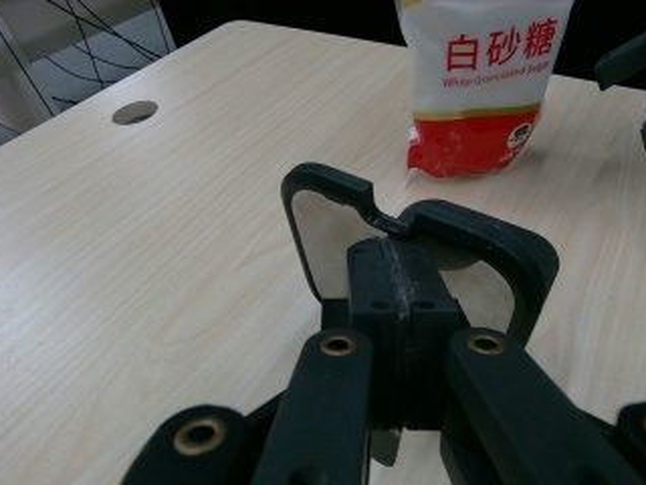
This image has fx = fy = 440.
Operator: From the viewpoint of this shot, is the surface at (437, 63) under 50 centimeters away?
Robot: Yes
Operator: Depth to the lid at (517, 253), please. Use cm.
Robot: 11.5 centimeters
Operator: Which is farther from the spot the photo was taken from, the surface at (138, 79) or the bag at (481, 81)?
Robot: The surface at (138, 79)
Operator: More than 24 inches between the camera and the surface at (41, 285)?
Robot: No
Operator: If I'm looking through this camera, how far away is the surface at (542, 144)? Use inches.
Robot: 14.2 inches
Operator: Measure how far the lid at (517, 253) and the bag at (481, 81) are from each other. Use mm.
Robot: 199 millimeters
